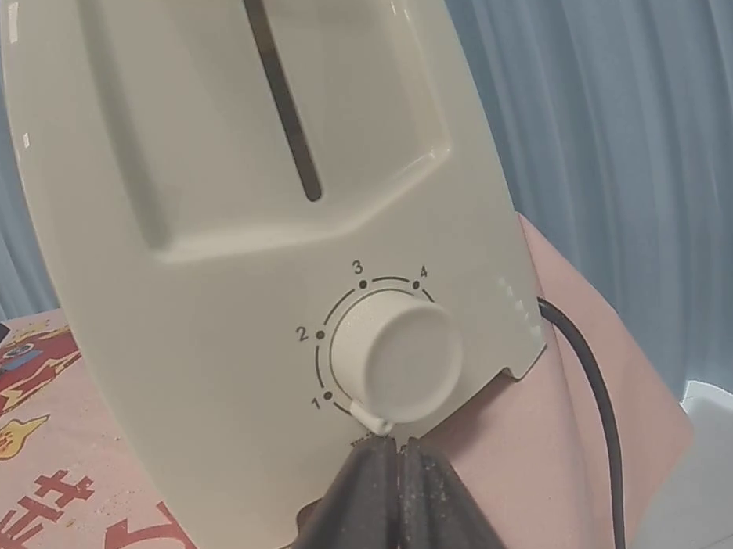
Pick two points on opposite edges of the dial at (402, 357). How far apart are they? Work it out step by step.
Real size ≈ 3.1 cm
Endpoints: (330, 372), (462, 345)
Apparent size = √((462 - 330)² + (372 - 345)²) = 135 px
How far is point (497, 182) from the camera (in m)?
0.122
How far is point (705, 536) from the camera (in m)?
0.578
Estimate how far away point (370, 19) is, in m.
0.102
